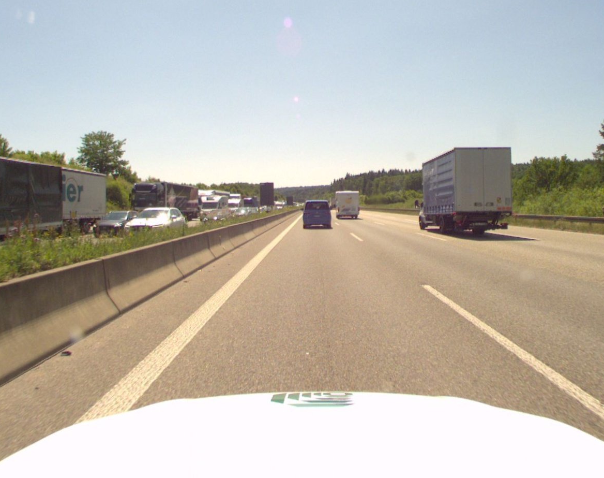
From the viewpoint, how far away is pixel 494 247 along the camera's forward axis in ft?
56.9

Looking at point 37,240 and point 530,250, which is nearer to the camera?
point 37,240

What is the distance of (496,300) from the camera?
7.95m

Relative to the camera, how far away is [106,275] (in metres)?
7.19

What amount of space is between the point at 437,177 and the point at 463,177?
432 centimetres

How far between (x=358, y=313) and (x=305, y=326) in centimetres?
104

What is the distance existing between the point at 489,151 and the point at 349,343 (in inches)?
704

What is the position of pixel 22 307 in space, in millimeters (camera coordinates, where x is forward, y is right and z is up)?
(5081, -2781, -661)

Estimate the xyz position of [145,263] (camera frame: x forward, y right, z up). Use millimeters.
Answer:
(8813, -2727, -394)

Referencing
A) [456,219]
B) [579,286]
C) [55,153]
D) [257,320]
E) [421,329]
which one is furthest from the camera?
[55,153]

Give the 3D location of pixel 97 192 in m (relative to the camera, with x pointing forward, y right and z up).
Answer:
(33.39, -13.62, 3.10)

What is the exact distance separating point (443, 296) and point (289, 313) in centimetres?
275

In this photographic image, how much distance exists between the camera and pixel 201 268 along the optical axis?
1231 centimetres

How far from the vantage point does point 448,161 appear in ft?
76.5

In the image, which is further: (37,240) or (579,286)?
(579,286)

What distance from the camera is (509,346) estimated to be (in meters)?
5.40

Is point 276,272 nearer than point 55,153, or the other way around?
point 276,272

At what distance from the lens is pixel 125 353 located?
538 cm

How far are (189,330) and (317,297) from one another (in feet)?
8.60

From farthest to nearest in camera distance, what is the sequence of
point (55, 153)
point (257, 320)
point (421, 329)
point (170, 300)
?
point (55, 153) → point (170, 300) → point (257, 320) → point (421, 329)

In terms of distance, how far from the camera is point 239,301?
27.0 ft

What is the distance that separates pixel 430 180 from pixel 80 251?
2249 cm

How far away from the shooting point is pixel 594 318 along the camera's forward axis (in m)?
6.68
